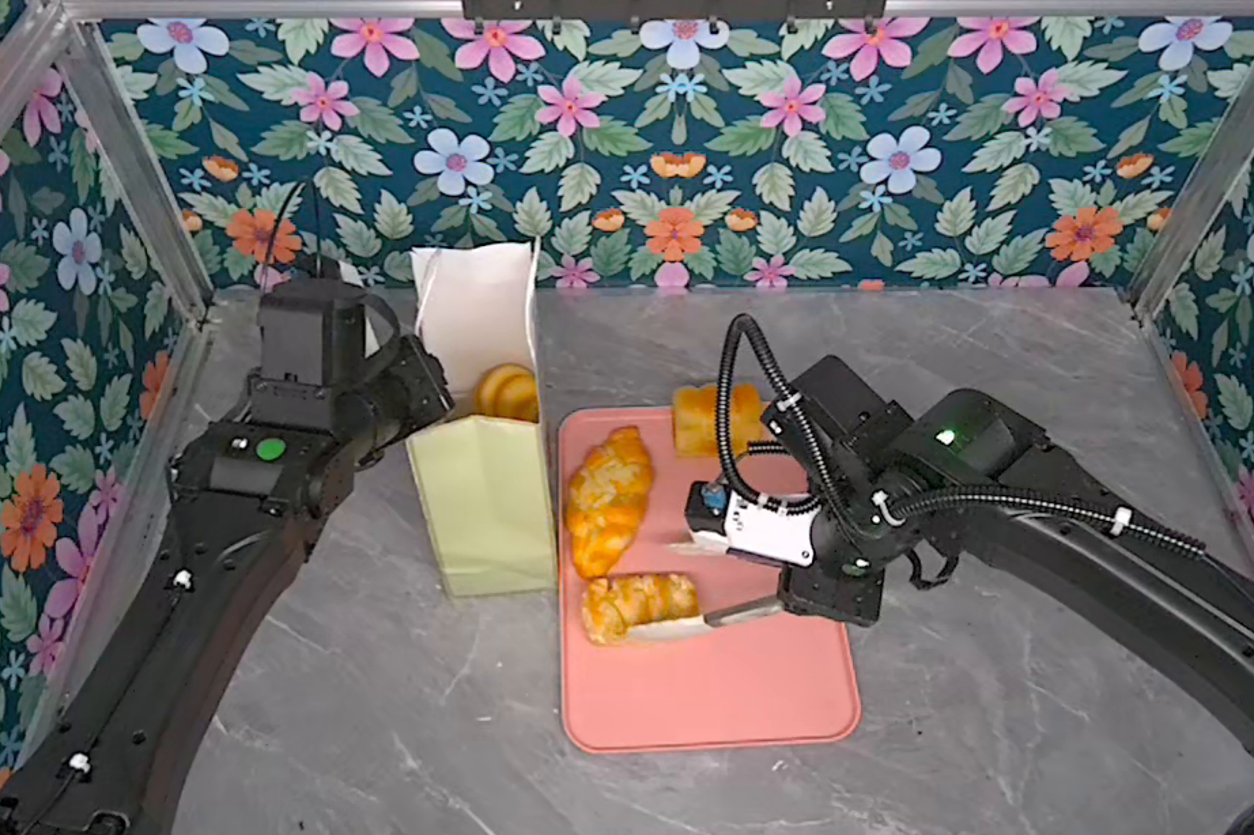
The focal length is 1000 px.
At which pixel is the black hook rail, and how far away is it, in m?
(554, 3), 0.934 m
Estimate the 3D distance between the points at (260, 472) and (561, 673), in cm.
44.8
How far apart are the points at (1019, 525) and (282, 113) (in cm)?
87.4
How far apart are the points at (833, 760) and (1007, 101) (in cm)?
69.6
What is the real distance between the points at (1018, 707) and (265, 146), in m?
0.959
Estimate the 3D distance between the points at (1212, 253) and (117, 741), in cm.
118.6
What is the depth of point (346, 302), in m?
0.608
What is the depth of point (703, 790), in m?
0.870
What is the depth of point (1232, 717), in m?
0.471
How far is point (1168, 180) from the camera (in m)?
1.137
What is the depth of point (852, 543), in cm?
64.6
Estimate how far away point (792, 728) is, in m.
0.890
